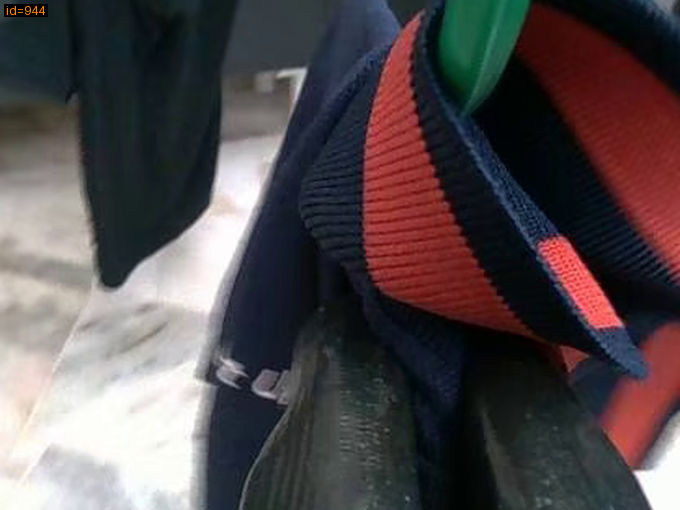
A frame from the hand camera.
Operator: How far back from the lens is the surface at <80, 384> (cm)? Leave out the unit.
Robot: 102.1
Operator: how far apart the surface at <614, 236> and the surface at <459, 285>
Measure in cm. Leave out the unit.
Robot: 2.1
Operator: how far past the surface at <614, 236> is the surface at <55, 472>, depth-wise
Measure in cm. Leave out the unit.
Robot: 83.4
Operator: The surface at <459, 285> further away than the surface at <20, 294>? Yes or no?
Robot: No.
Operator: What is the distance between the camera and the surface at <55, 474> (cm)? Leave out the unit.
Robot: 90.5
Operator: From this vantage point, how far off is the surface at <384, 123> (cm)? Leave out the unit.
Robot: 6.3
